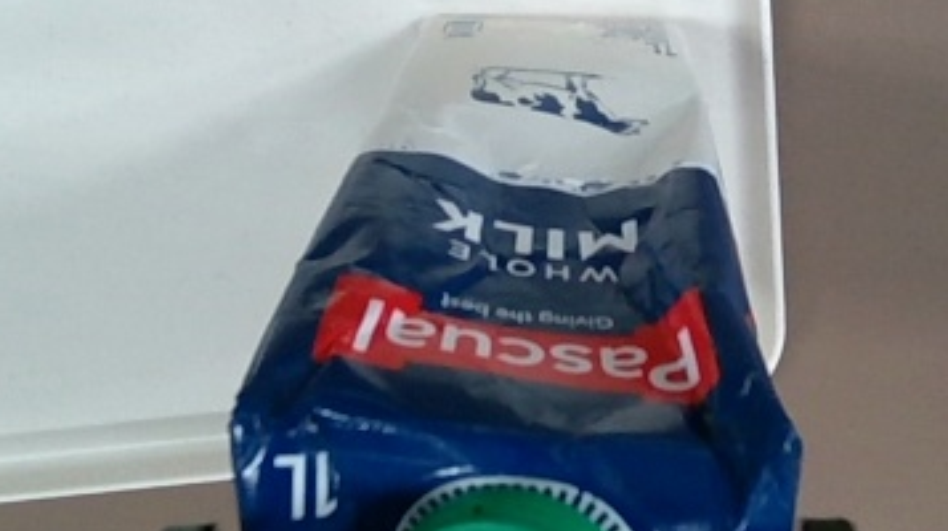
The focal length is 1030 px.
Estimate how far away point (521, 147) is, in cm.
20.1
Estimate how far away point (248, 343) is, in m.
0.33
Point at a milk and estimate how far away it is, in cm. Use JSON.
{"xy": [519, 407], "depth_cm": 12.8}
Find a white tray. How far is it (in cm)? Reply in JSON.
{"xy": [120, 136], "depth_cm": 30.7}
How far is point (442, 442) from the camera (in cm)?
12.2
